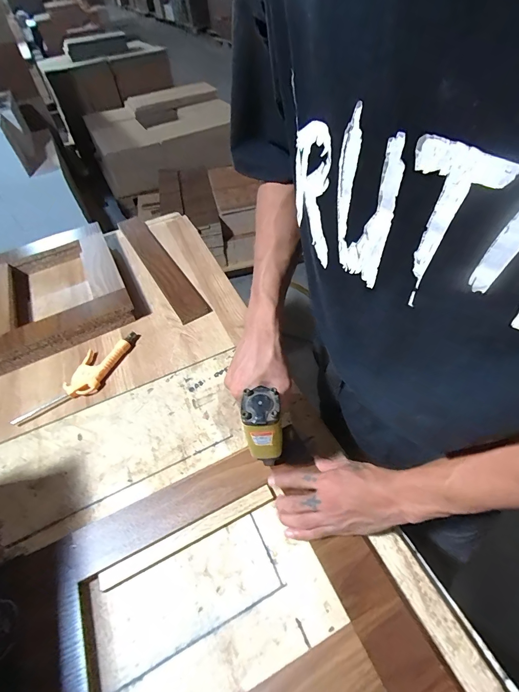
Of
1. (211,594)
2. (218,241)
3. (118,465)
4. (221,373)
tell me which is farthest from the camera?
(218,241)

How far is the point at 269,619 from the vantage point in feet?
1.243

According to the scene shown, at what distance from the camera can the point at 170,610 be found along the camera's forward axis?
0.394 meters

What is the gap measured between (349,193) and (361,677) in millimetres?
446

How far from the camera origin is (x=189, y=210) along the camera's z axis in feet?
6.418

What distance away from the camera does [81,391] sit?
0.595 meters

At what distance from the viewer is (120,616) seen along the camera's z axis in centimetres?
39.2

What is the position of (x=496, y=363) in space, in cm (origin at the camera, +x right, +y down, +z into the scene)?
(16.9, 1.3, 24.0)

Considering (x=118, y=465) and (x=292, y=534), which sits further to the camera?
(x=118, y=465)

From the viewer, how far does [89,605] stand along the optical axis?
1.310ft

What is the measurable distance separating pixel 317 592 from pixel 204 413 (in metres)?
0.289

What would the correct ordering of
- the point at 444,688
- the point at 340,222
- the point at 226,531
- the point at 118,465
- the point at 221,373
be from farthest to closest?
the point at 221,373
the point at 118,465
the point at 226,531
the point at 444,688
the point at 340,222

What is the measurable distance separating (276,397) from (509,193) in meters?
0.275

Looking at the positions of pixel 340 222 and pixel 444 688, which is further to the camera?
pixel 444 688

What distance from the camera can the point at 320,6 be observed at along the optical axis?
0.627ft

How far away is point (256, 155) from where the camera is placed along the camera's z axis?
402 millimetres

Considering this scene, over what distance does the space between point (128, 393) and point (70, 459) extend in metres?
0.132

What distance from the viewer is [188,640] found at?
0.375 m

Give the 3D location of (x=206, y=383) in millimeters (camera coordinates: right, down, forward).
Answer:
(-94, 67, 600)

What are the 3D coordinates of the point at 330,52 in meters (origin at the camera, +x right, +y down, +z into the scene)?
(0.042, -0.174, 0.200)

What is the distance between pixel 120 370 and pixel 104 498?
234 mm

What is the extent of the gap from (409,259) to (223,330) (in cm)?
47.5

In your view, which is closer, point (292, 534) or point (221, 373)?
point (292, 534)
